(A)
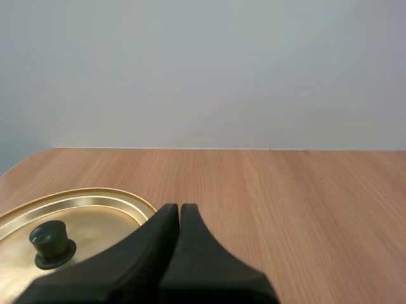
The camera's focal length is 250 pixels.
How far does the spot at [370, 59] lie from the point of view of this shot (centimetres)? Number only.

42.0

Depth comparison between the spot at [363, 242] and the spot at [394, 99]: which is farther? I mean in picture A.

spot at [394, 99]

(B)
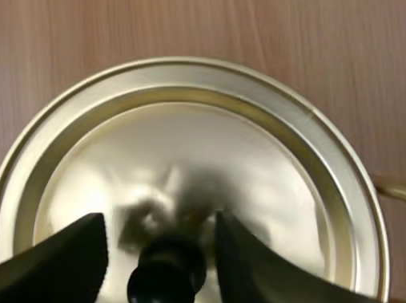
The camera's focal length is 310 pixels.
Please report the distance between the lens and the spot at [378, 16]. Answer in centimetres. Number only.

19.1

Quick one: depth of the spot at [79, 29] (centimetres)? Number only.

21.0

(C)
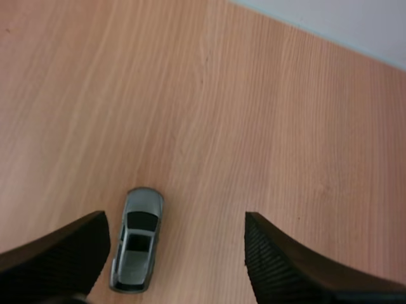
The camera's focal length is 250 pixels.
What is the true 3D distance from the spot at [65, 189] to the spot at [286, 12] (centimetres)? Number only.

25.1

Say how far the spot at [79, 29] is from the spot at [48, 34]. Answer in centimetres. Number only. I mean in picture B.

2.3

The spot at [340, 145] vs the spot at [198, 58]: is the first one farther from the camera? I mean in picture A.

Yep.

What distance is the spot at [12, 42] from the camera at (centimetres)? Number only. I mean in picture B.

21.5

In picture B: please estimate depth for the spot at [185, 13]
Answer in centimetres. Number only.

20.2

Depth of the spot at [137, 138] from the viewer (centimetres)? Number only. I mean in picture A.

50.0

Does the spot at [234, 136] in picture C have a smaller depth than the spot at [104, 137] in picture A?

Yep.

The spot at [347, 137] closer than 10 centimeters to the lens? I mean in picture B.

Nope.

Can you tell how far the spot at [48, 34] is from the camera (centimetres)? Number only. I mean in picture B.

21.2

